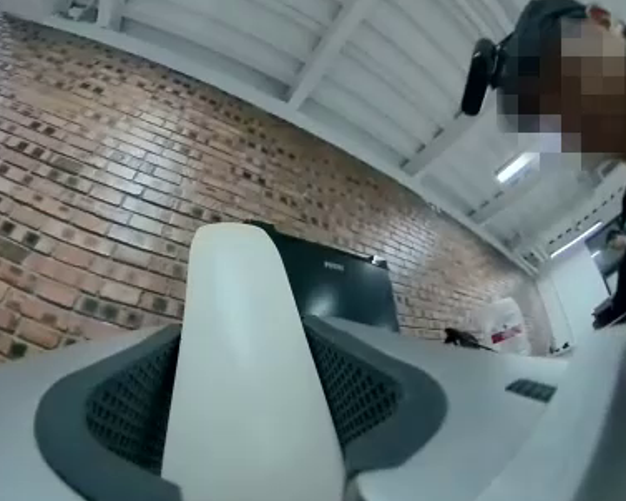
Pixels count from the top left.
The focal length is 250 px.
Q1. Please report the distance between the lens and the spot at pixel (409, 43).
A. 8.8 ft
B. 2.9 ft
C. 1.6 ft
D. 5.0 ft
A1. D

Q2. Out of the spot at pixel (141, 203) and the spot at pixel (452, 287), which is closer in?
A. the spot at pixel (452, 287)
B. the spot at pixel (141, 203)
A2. B

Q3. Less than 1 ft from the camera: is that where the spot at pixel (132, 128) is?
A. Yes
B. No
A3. B

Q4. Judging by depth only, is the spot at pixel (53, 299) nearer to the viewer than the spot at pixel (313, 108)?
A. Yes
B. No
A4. A

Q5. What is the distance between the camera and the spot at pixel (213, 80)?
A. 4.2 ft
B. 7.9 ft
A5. A

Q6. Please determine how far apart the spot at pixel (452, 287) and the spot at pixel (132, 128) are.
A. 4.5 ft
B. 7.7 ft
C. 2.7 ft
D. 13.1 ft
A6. B

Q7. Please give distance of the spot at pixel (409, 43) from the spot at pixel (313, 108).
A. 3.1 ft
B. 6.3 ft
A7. A

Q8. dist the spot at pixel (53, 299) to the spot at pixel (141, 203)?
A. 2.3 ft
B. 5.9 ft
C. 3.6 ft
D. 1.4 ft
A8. D

